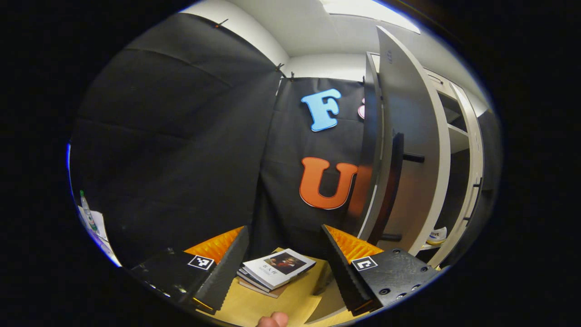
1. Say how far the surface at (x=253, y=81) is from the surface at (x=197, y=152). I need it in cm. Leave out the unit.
53.1
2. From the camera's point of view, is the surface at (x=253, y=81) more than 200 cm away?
no
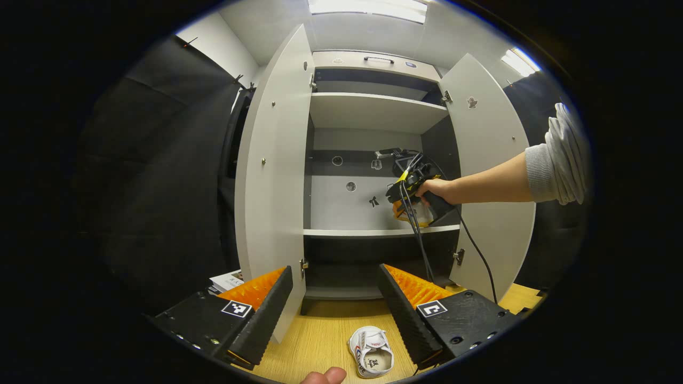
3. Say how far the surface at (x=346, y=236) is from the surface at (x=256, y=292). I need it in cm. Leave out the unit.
31.0
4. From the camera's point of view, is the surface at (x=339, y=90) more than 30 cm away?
yes
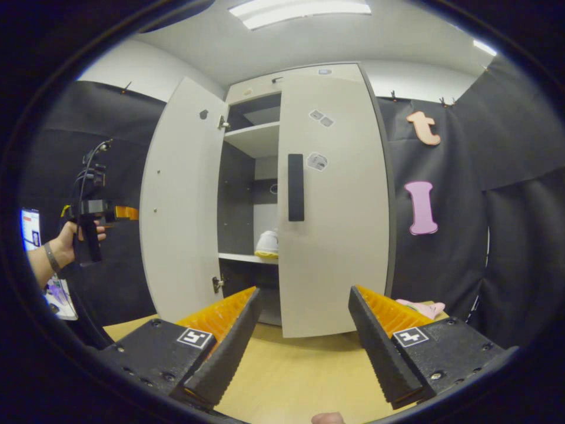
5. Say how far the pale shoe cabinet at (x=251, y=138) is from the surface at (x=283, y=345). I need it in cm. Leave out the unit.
78.3
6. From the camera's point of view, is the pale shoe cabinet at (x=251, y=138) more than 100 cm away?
no
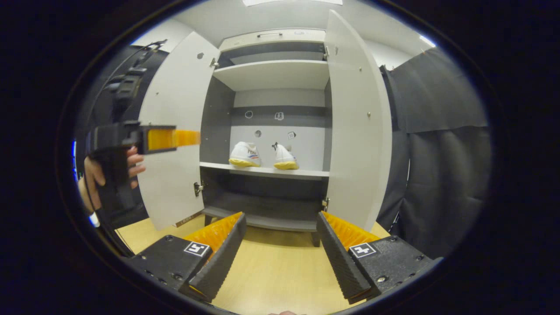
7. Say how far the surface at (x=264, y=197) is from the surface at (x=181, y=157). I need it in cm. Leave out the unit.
41.7
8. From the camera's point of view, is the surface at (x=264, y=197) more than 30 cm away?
yes
